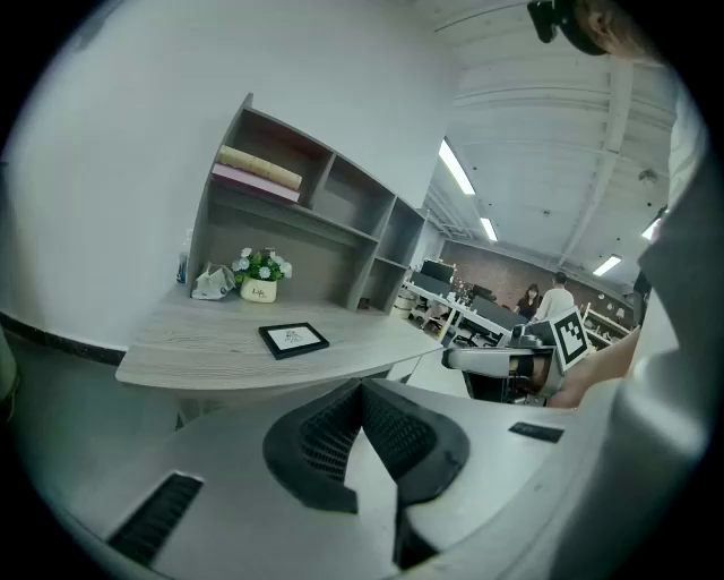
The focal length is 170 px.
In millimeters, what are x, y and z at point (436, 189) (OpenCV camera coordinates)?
(1524, -2024, 3057)

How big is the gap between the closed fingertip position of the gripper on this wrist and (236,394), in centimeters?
27.8

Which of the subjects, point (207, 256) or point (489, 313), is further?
point (489, 313)

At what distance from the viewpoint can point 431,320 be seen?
3246 millimetres

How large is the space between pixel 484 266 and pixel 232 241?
5.391m

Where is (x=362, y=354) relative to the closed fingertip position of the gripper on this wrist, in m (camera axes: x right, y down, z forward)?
(-0.005, 0.138, 0.369)

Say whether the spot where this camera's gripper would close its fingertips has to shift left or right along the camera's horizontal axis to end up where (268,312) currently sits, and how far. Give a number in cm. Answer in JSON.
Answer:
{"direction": "left", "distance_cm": 30.4}

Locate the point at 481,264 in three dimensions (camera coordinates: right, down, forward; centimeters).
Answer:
(339.8, -67.9, 425.4)

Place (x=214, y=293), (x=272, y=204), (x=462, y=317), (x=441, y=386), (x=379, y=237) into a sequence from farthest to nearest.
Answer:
(x=462, y=317)
(x=441, y=386)
(x=379, y=237)
(x=272, y=204)
(x=214, y=293)

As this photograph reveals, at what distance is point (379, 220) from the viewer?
72.0 cm

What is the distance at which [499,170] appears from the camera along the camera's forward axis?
188.4 cm

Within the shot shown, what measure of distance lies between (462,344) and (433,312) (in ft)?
2.956

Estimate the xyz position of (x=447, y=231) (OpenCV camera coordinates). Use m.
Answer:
(2.343, -1.553, 4.260)

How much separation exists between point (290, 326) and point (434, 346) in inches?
24.28

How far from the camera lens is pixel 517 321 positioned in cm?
180.8

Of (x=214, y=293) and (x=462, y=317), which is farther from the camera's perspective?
(x=462, y=317)

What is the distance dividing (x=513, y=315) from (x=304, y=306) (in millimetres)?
2608

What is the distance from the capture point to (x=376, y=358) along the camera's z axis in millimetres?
476

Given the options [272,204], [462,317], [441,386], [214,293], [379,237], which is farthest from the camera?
[462,317]

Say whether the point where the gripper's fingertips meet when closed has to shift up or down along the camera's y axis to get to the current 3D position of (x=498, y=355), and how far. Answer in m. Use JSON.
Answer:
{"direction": "down", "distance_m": 0.021}

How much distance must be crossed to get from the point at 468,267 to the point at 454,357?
5275mm

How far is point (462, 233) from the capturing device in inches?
167.14

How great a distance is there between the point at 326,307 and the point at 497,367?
0.651 meters

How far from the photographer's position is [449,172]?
241.2cm

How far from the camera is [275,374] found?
0.290 metres

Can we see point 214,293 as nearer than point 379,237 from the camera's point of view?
Yes

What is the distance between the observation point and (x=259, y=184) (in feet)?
1.178
